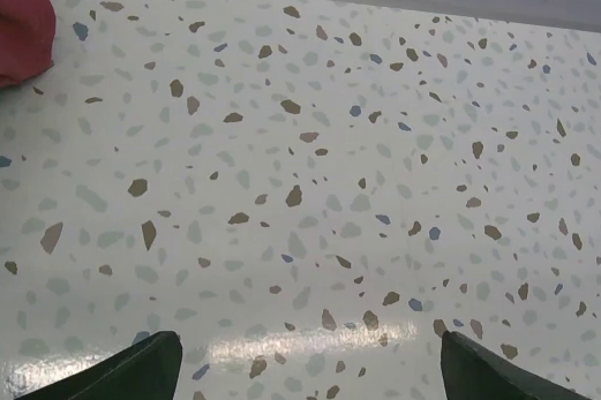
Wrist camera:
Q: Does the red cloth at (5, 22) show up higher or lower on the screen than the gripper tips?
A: The red cloth at (5, 22) is higher in the camera image.
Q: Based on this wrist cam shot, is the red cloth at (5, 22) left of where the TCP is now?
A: yes
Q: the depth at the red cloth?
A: It's roughly 328 mm from the lens.
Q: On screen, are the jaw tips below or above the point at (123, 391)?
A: In the picture, the jaw tips are above the point at (123, 391).
